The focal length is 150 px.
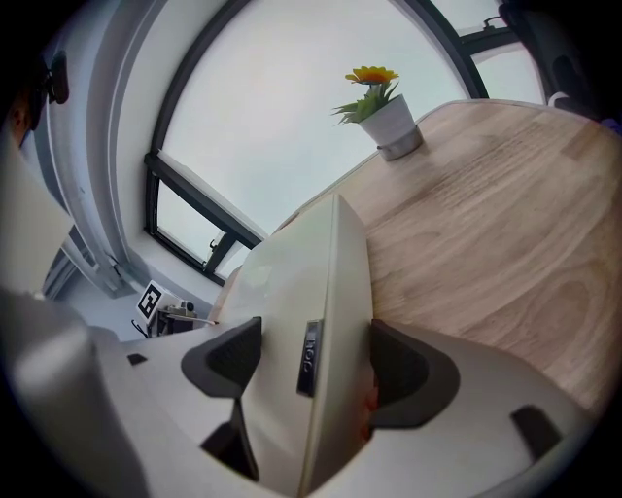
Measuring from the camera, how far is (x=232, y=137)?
647 millimetres

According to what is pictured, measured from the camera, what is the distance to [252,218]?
1.02 metres

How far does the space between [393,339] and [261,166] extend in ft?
3.05

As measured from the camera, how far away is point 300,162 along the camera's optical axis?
0.74 metres

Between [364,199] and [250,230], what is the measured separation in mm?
985

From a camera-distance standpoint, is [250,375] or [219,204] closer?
[250,375]

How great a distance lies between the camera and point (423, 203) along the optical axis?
0.15 metres

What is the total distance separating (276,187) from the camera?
2.772 feet

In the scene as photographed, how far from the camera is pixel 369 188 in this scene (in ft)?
0.86

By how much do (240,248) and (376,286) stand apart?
1258 mm

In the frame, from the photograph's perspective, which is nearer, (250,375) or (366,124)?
(250,375)

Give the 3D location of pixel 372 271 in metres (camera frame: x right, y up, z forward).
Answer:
(0.064, -0.026, 0.149)

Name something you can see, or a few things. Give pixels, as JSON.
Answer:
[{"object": "slab", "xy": [312, 282]}]

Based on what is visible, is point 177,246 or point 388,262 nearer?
point 388,262

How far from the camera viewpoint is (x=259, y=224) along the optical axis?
105.0cm

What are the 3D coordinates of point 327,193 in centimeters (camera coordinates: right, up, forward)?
(4.4, 16.8, 43.6)

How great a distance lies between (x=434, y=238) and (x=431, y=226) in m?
0.02

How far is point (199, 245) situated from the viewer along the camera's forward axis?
4.185 ft
